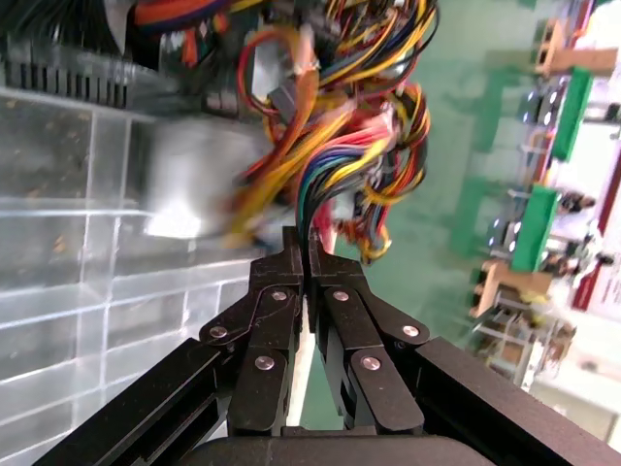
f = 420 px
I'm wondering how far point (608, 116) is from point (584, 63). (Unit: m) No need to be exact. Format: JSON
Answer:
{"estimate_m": 0.8}
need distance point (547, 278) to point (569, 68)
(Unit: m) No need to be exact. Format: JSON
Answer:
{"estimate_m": 2.7}
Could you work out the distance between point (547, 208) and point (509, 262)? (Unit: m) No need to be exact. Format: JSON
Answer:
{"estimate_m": 0.8}
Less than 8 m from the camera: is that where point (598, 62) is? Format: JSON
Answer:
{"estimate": true}
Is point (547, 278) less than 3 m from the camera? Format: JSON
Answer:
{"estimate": false}
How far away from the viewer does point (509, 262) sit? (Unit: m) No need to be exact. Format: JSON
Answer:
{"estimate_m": 5.9}
